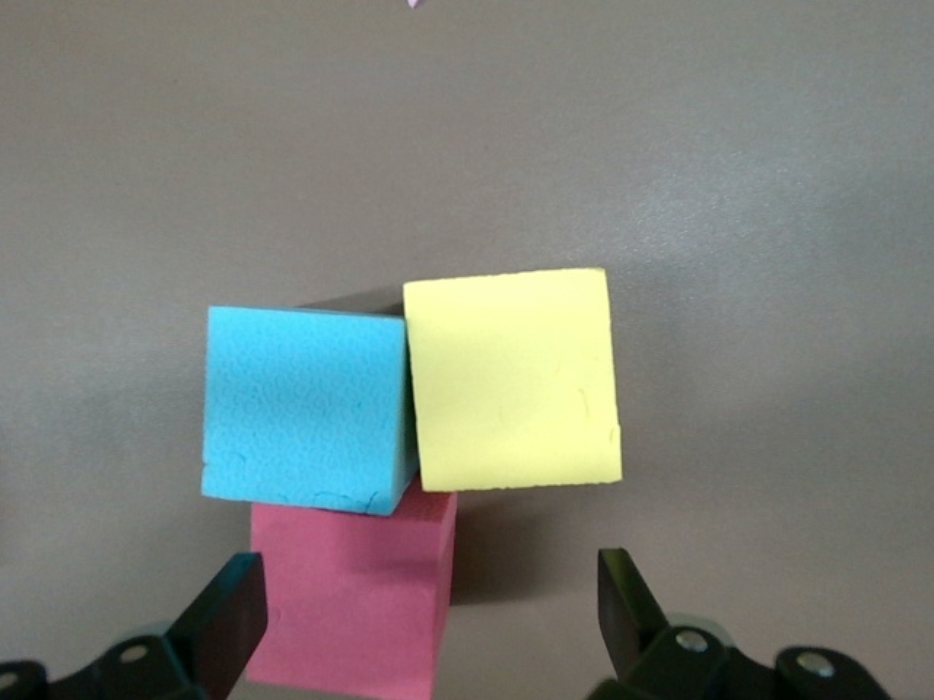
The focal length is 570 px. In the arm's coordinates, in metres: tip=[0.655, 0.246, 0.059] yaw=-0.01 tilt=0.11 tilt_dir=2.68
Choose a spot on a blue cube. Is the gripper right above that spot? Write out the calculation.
Blue cube: pixel (304, 406)
Going straight down, the gripper lands at: (434, 553)
Offset right in the image ~ -0.036 m
Offset up in the image ~ 0.044 m
Image right, in the arm's axes = (cos(yaw), sin(yaw)) = (cos(-0.01), sin(-0.01)) = (1.000, -0.010)
Image up, in the arm's axes = (-sin(yaw), cos(yaw)) = (0.010, 1.000)
Move = offset right * image right + offset up * image up = -0.036 * (1.000, -0.010) + 0.044 * (0.010, 1.000) = (-0.036, 0.044) m
New position = tip + move = (0.655, 0.246) + (-0.036, 0.044) = (0.619, 0.290) m
Distance to move = sqrt((-0.036)**2 + 0.044**2) = 0.057 m
Lined up (within 0.02 m)? 0.057 >= 0.02, so no
